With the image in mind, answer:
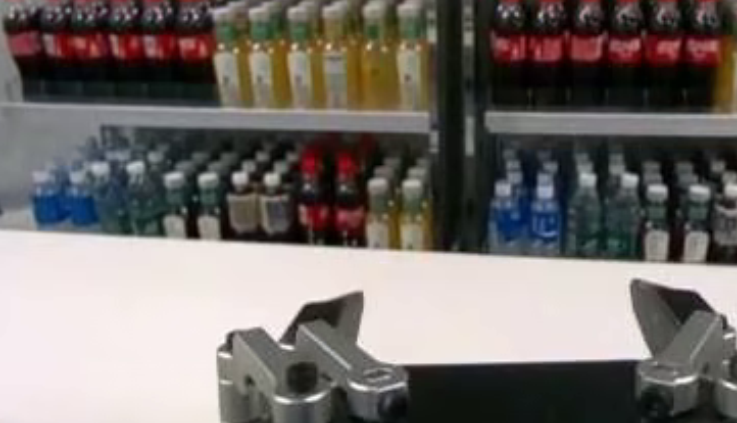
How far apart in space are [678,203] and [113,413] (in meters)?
1.122

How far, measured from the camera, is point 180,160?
162.9cm

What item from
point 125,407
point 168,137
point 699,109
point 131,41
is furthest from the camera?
point 168,137

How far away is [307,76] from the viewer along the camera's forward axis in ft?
4.450

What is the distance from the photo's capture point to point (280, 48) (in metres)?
1.367

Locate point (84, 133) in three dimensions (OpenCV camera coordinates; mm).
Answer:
(-678, -194, 1772)

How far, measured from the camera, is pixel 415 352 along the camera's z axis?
46.8 centimetres

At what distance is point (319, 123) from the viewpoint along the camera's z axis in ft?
4.408

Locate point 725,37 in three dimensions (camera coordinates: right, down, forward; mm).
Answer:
(661, -320, 1147)

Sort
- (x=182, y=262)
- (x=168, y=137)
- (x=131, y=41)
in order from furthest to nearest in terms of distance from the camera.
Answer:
(x=168, y=137) → (x=131, y=41) → (x=182, y=262)

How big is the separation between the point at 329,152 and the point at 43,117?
58.7 cm

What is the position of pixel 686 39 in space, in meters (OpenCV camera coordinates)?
(0.586, -0.315, 1.154)

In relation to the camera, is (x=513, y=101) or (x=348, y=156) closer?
(x=513, y=101)

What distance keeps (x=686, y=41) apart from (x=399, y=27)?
0.551 meters

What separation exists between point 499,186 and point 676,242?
0.370 metres

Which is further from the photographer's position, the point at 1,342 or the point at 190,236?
the point at 190,236

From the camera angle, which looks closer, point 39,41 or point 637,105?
point 637,105

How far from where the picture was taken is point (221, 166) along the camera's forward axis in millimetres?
1576

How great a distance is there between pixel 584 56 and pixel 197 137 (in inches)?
37.34

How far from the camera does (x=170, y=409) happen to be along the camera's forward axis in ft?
1.457

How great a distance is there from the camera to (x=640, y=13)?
3.828 ft

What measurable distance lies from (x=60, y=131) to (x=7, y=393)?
1.377 m

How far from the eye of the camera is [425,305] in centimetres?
52.0
